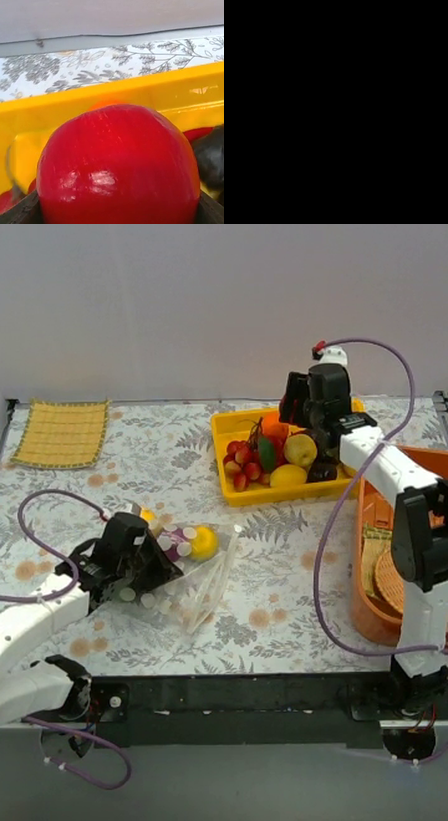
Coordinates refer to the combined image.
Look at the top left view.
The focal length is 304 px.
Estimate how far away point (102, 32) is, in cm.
39.0
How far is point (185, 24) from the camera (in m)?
0.367
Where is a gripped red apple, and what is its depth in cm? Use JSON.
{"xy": [117, 188], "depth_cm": 10.8}
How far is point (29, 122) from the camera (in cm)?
33.6
